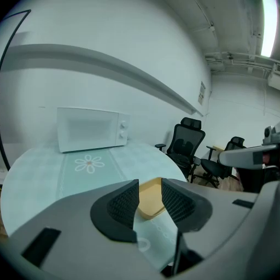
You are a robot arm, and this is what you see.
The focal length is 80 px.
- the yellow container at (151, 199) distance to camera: 26 cm.
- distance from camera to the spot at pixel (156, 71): 79 cm.
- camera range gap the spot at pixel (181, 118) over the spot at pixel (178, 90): 56 cm.
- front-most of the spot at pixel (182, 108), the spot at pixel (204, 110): The spot at pixel (182, 108).
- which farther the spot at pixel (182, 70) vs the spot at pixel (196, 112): The spot at pixel (196, 112).
